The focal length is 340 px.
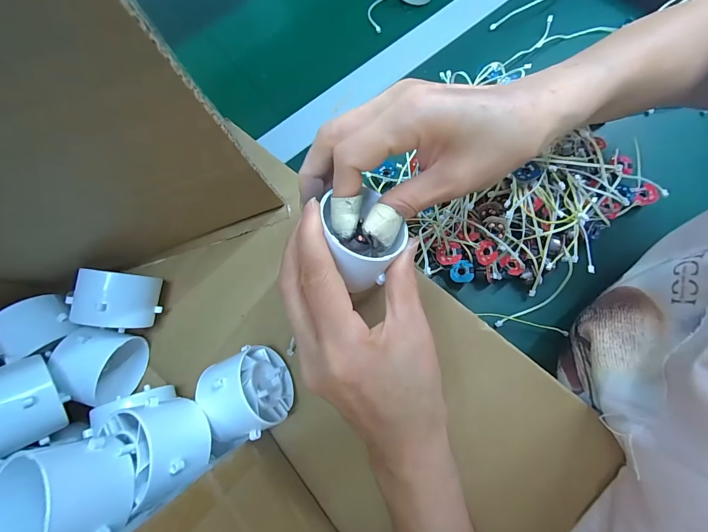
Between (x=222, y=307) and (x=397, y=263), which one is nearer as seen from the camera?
(x=397, y=263)

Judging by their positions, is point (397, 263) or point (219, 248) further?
point (219, 248)

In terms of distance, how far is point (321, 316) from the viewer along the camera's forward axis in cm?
14.9

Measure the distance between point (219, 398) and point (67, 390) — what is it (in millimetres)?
105

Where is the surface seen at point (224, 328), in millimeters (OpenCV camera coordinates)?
(-97, 47, 253)

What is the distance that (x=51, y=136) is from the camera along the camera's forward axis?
21.4 cm

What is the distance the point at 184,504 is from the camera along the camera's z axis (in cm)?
13.6

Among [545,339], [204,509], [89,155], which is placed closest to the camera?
[204,509]

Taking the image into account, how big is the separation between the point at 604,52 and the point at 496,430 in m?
0.24

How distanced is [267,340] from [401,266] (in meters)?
0.12

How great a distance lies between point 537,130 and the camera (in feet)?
0.55

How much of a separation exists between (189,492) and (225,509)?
0.069ft

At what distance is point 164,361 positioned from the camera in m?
0.26

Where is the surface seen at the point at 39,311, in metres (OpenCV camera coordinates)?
(-0.212, 0.031, 0.229)

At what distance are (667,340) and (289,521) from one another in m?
0.23

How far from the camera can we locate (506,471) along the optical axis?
204 mm

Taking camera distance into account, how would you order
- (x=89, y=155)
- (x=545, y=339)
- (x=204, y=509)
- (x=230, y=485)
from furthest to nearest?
1. (x=545, y=339)
2. (x=89, y=155)
3. (x=230, y=485)
4. (x=204, y=509)

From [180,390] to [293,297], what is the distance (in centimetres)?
15.9

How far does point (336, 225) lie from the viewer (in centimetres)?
17.5

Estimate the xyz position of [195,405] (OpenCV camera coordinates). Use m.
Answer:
(-0.092, 0.081, 0.196)

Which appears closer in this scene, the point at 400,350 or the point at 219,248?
the point at 400,350

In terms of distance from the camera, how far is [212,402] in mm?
196

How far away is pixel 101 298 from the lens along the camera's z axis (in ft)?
0.71
